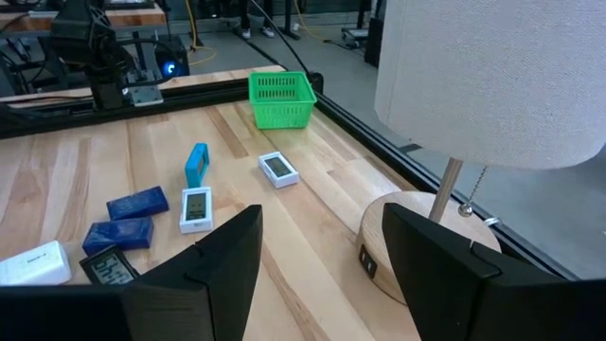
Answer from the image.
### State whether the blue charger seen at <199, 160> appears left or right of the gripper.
left

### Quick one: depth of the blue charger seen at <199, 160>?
41.4 cm

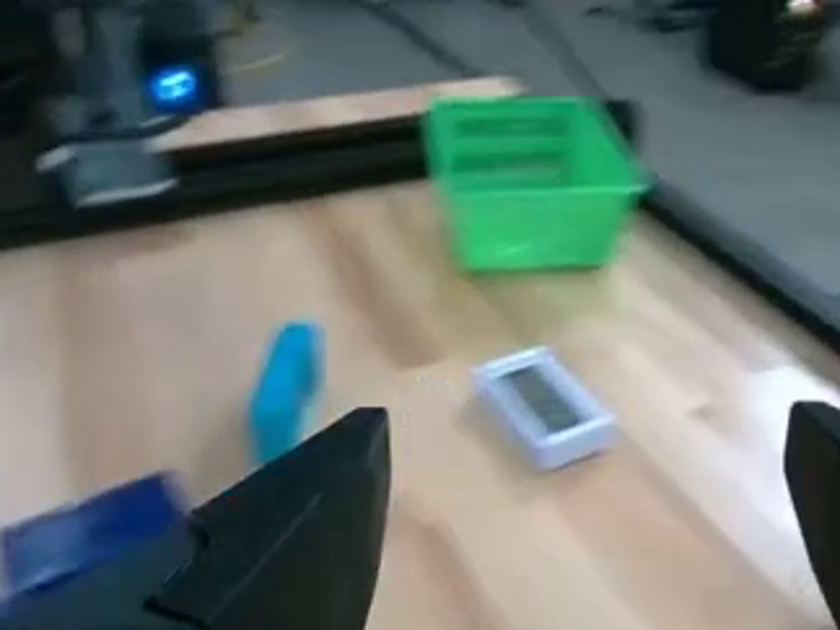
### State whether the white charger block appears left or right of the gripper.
left

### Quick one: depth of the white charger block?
38.2 cm

